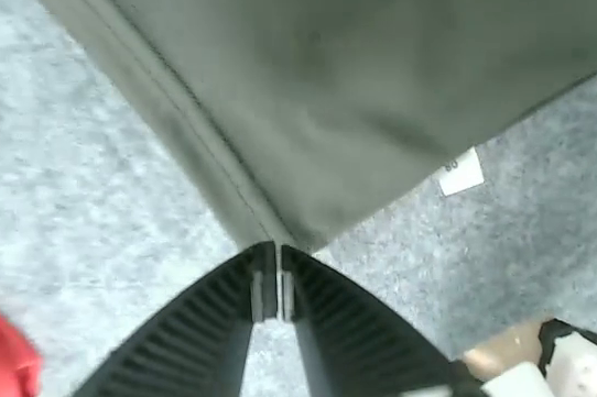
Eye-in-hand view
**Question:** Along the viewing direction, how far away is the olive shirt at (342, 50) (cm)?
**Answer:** Roughly 16.1 cm from the viewpoint.

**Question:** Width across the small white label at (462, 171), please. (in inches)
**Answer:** The small white label at (462, 171): about 0.7 in.

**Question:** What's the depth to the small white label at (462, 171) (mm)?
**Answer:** It's roughly 191 mm from the lens.

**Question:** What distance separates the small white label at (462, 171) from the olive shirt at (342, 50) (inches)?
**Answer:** Just about 2.7 in.

